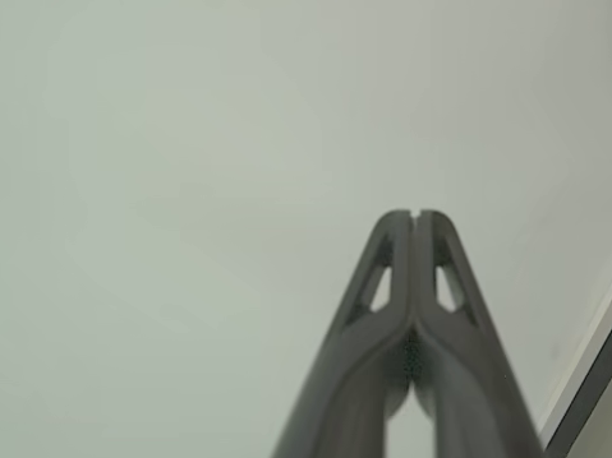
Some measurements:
How far does the surface at (46, 232) sit from the surface at (566, 232)? Give it in cm. Answer in a sentence.
=> In the real scene, the surface at (566, 232) and the surface at (46, 232) are separated by 61.2 centimetres, point to point.
How far do you reckon the surface at (113, 118) is from the surface at (153, 399)? Give it in cm. Answer in a sentence.
=> The distance separating the surface at (113, 118) and the surface at (153, 399) is roughly 41.4 centimetres.
What's the depth of the surface at (113, 118) in this frame? Give it in cm. Answer in a sentence.
=> Seen from the camera, the surface at (113, 118) lies at a depth of 69.2 centimetres.
What's the camera depth reading for the surface at (432, 69)? Give it in cm. Answer in a sentence.
=> The surface at (432, 69) has a depth from the camera of 63.1 centimetres.
